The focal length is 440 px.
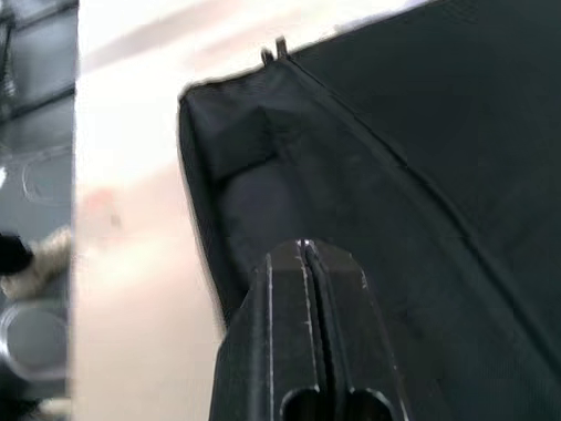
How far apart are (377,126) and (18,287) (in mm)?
1152

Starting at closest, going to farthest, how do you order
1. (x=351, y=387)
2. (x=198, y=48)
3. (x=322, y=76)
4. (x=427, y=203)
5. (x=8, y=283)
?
(x=351, y=387) → (x=427, y=203) → (x=322, y=76) → (x=198, y=48) → (x=8, y=283)

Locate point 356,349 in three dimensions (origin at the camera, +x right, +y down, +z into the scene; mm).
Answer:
(11, 20, 61)

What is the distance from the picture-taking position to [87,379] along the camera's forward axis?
0.213 m

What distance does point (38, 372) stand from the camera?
0.410 m

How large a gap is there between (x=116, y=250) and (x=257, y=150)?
106mm

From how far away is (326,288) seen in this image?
0.072 metres

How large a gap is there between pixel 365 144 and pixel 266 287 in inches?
6.70

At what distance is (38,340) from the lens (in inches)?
16.45

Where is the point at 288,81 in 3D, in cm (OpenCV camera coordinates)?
(0.5, -8.8, 29.7)

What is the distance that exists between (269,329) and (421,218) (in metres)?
0.139

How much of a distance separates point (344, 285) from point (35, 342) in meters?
0.442

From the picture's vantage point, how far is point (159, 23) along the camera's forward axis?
43.2 cm

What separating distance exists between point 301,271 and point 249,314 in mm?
13

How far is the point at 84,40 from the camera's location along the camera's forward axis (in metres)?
0.447

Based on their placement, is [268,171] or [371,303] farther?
[268,171]

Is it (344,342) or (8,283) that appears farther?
(8,283)

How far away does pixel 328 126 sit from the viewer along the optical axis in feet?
0.826

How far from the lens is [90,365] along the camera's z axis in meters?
0.218

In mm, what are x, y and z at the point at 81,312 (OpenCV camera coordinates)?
(-114, 58, 241)

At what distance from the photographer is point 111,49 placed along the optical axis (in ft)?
1.386

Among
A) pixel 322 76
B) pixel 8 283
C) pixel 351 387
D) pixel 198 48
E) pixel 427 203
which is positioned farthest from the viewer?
pixel 8 283

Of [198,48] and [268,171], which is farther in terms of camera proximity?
[198,48]
